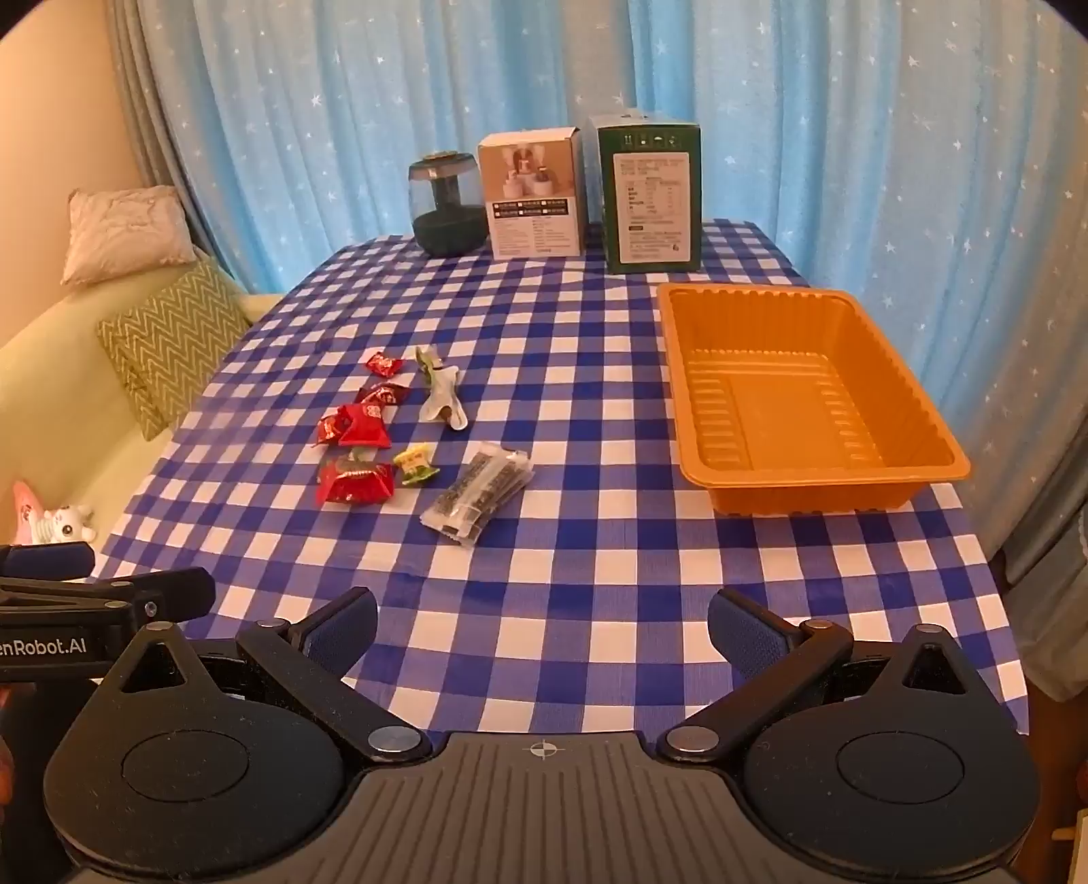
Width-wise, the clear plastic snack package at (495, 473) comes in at 4.0 cm.
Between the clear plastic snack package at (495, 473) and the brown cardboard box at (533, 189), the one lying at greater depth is the brown cardboard box.
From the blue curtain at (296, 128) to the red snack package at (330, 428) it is 101.5 cm.
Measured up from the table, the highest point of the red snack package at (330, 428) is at 1.8 cm.
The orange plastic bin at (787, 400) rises 6.5 cm from the table.
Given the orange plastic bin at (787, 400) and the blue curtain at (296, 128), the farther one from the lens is the blue curtain.
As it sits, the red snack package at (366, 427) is 2.4 cm tall.
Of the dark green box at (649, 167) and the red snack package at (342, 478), the dark green box is taller.
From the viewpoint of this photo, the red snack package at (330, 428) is 44.1 cm away.
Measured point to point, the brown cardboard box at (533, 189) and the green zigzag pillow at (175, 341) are 104.8 cm apart.
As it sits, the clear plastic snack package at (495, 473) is 2.1 cm tall.
